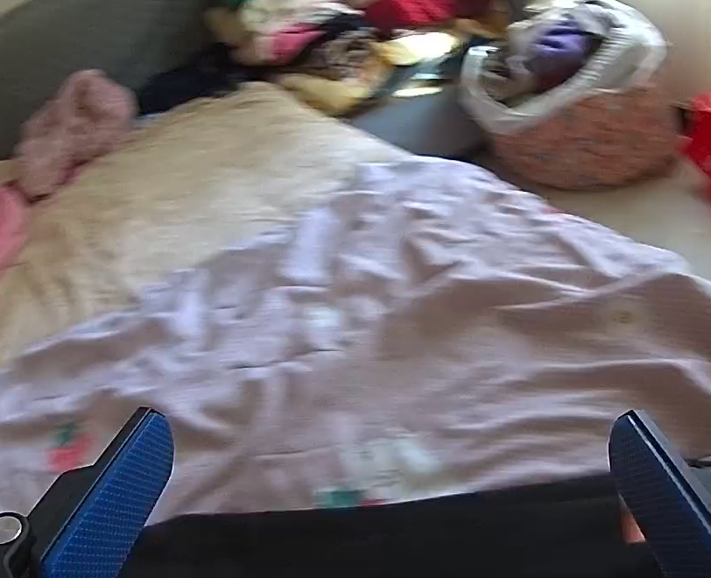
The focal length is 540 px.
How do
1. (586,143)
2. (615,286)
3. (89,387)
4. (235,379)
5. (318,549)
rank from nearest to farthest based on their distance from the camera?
(318,549)
(615,286)
(235,379)
(89,387)
(586,143)

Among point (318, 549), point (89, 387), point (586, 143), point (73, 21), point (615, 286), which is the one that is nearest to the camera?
point (318, 549)

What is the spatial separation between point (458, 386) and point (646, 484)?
0.286 m

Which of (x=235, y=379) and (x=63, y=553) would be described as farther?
(x=235, y=379)

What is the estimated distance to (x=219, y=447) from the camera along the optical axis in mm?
396

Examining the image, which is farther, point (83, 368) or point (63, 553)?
point (83, 368)

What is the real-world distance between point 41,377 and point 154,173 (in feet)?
2.201

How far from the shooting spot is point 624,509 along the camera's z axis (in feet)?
0.838

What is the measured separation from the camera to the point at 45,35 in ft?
5.105

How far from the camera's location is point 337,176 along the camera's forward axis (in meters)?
0.773

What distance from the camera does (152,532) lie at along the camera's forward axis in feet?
1.085

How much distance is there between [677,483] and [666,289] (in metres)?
0.306

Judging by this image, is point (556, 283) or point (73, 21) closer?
point (556, 283)

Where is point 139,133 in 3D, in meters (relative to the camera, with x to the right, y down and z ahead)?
(-0.669, -0.468, 1.510)

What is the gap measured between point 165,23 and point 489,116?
3.990 ft

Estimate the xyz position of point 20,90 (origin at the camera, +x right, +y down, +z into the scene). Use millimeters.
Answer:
(-1224, -693, 1571)

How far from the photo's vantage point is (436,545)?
0.278 metres

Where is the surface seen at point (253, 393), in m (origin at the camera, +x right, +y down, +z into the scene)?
(-0.082, 0.083, 0.418)

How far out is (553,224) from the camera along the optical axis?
0.475m

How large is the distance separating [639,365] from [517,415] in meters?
0.088

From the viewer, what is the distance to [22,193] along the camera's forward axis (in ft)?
4.402

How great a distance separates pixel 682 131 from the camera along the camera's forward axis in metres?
1.251

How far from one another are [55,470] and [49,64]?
5.660 feet
